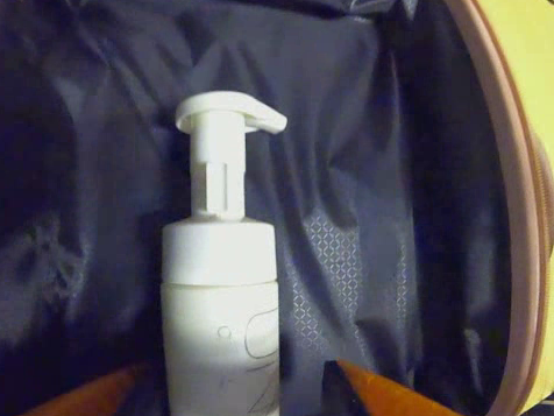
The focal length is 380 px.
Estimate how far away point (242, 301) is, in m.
0.115
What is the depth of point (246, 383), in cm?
11.2
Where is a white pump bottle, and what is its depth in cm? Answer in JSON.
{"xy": [218, 242], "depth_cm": 11.6}
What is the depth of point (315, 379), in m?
0.172
